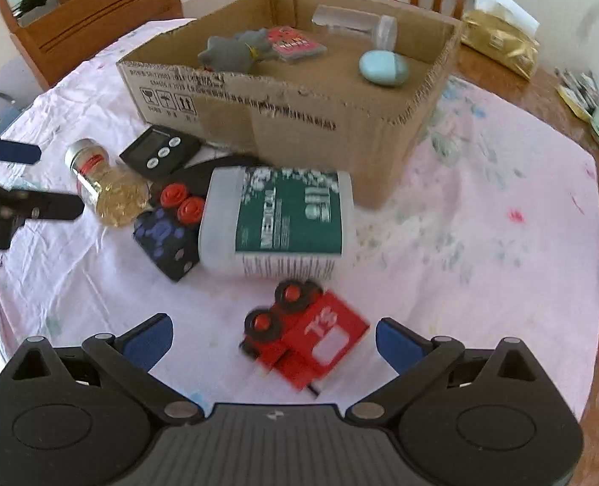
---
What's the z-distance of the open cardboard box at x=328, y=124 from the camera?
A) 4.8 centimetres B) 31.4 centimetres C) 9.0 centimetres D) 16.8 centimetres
D

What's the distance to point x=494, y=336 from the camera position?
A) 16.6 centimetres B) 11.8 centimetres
A

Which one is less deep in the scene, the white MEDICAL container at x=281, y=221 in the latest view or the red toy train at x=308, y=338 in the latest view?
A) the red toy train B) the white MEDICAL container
A

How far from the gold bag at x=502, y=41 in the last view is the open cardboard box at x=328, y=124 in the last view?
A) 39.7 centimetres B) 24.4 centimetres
A

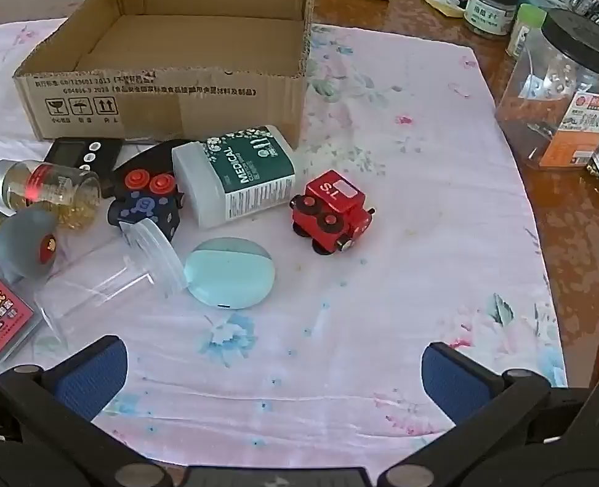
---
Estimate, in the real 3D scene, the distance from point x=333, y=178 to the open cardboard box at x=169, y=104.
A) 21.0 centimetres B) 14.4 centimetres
B

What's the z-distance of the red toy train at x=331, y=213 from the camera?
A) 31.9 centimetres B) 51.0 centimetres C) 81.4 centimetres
A

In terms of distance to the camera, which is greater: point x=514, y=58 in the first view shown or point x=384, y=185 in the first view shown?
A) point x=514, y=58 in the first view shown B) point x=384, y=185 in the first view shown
A

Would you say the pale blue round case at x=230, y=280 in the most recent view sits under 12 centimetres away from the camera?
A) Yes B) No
B

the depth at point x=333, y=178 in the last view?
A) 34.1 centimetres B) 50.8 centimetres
A

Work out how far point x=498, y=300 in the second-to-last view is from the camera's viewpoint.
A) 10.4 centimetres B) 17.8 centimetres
B

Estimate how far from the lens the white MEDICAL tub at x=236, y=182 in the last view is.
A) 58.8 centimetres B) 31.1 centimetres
B

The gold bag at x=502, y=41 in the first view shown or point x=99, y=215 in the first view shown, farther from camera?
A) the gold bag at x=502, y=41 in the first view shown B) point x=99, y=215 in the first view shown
A

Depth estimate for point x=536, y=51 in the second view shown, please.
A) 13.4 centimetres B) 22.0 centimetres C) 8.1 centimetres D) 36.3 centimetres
D

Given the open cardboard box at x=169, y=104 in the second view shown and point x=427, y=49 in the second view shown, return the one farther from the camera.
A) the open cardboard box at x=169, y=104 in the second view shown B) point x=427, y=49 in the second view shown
B

